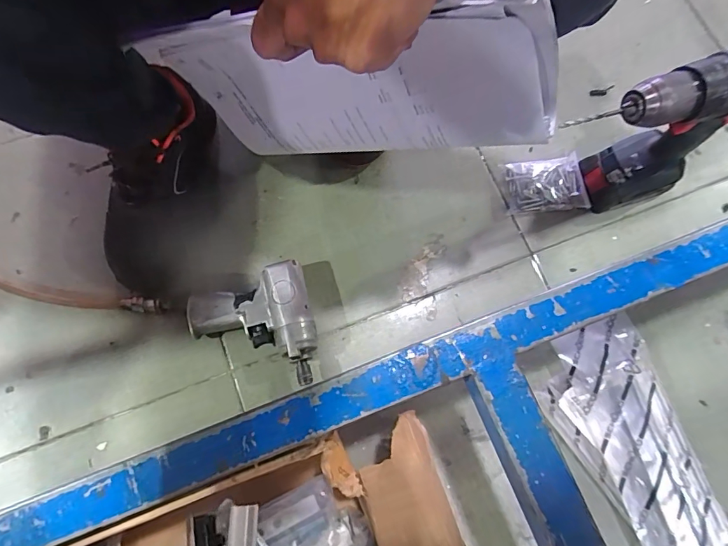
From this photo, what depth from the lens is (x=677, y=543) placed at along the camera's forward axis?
1.486ft

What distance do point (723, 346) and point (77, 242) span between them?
0.810 meters

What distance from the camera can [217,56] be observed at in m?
0.364

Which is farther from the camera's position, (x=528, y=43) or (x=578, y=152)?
(x=578, y=152)

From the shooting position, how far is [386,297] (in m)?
0.549

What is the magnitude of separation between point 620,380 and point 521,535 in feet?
0.662

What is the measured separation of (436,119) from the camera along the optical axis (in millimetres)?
365

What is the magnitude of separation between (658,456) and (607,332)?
137mm

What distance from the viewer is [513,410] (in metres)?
0.342

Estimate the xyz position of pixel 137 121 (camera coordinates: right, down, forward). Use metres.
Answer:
(-0.215, -0.143, 0.417)

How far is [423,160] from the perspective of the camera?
1.954 ft

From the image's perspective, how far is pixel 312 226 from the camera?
58.0 centimetres

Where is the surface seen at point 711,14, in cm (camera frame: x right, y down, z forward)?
(51.5, -38.3, 65.4)

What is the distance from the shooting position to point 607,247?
555 mm

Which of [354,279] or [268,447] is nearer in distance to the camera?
[268,447]

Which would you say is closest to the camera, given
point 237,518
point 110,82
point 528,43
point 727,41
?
point 528,43

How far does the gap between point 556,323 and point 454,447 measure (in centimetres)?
22.8

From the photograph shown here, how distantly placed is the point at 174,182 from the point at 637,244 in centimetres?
55.8

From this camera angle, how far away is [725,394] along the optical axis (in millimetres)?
516

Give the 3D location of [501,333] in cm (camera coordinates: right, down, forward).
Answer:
(11.1, 4.8, 35.5)

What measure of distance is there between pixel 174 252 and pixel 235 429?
0.966ft

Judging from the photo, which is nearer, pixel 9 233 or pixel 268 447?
pixel 268 447

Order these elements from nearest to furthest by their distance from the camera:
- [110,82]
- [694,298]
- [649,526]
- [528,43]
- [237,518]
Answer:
1. [528,43]
2. [237,518]
3. [110,82]
4. [649,526]
5. [694,298]
